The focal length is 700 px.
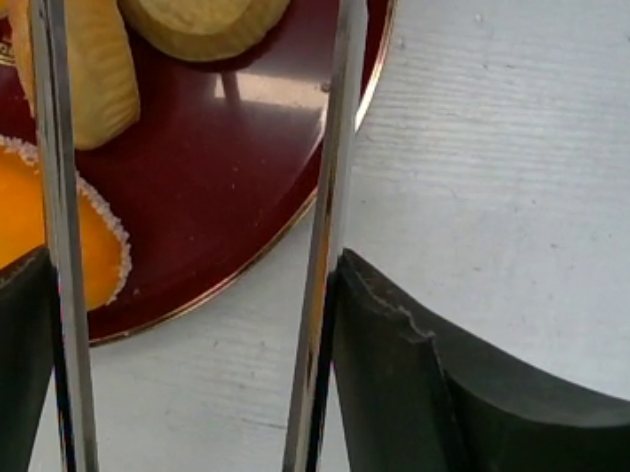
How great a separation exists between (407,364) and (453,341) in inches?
0.42

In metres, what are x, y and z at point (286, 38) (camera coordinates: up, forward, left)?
(0.078, 0.269, 0.011)

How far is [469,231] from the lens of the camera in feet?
0.908

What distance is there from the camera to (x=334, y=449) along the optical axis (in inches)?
11.32

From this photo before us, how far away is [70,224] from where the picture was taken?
0.144m

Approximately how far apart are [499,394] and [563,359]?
0.216m

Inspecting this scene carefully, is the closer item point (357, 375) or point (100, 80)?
point (357, 375)

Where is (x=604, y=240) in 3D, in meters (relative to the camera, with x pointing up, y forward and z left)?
(-0.001, 0.275, -0.107)

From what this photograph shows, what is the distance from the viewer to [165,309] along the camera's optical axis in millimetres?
261

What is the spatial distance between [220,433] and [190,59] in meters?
0.152

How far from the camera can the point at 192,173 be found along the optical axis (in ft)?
0.906

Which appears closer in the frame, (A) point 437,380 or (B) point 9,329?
(A) point 437,380

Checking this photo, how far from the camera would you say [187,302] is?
259 mm

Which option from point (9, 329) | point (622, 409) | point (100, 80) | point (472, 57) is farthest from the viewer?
point (472, 57)

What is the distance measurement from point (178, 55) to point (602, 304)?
18.4cm

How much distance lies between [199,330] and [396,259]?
8.4 centimetres

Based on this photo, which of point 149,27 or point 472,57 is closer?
point 149,27

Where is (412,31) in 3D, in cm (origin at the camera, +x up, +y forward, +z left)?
(7.9, 27.1, -3.7)

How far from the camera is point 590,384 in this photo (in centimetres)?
28.0

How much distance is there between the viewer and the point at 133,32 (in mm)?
272

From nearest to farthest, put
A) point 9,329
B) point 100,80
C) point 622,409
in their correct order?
point 622,409
point 9,329
point 100,80

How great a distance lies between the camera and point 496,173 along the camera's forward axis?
0.900 feet

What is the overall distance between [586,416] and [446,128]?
21.4 cm
